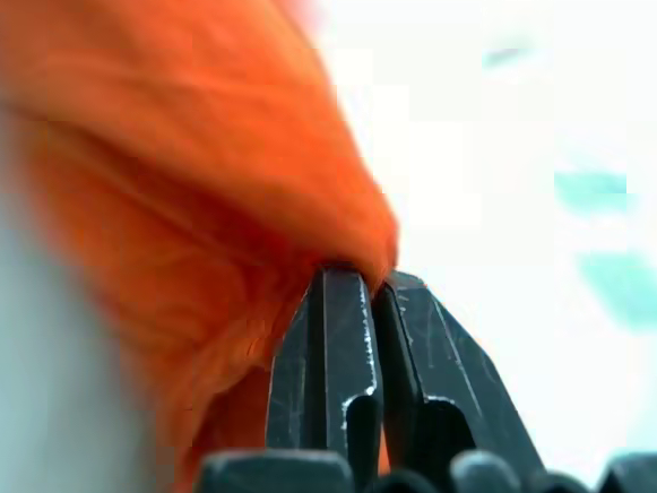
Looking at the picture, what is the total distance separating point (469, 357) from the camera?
66 millimetres

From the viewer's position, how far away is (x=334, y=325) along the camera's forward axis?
2.72 inches

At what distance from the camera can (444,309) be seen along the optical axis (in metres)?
0.073

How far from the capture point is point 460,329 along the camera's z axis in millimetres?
69

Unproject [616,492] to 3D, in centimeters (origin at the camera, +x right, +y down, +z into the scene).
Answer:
(3.2, 2.7, 4.9)

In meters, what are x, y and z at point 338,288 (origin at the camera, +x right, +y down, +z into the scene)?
(0.002, 0.007, 0.075)

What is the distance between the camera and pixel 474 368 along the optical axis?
0.064m

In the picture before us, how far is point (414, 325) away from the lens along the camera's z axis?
0.069 metres

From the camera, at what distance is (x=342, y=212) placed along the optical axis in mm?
80

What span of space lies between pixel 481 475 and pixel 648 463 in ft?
0.059

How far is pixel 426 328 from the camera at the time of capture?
69 mm

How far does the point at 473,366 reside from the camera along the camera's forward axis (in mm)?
64

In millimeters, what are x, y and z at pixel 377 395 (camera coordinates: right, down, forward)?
(7, 20, 60)
